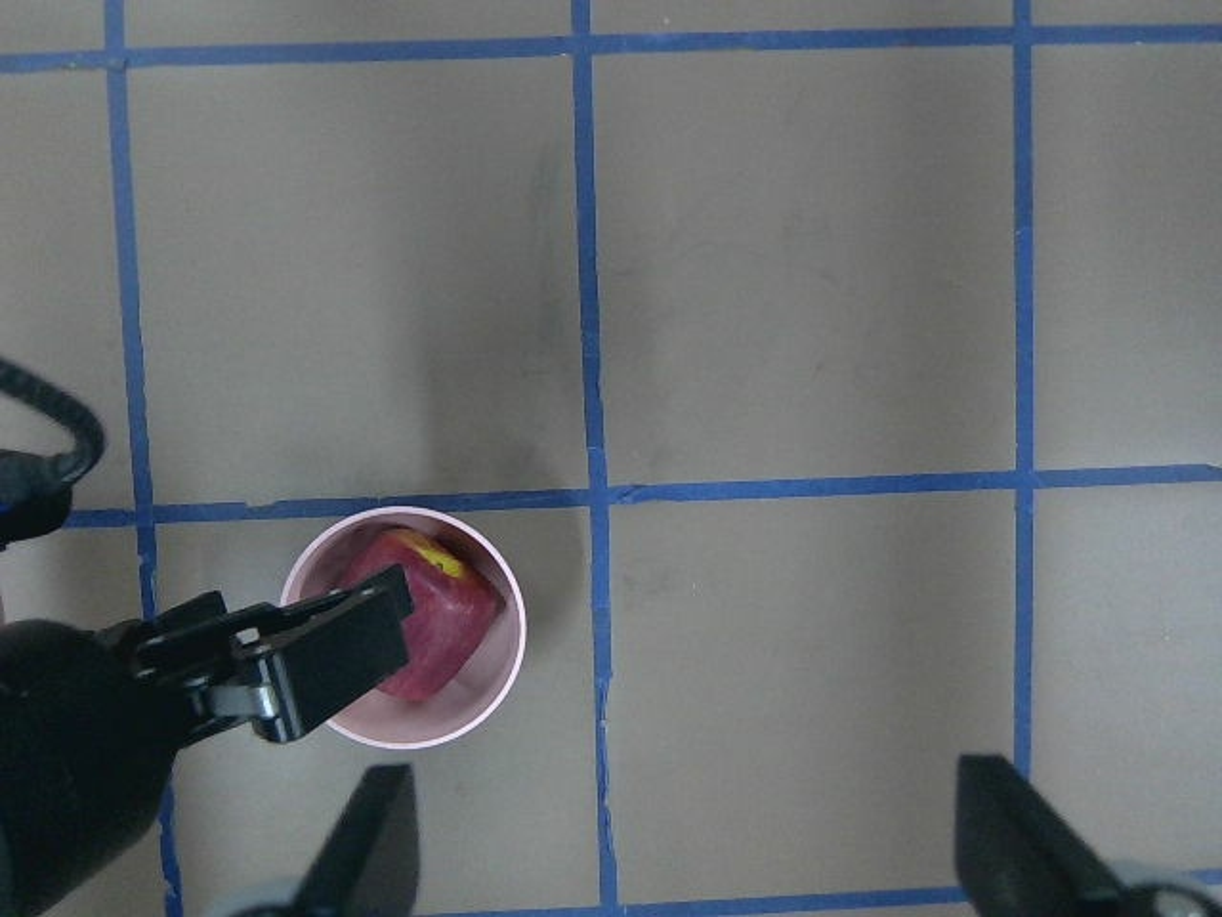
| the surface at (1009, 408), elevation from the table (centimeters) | 0.0 |
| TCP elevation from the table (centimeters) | 32.4 |
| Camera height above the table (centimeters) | 47.8 |
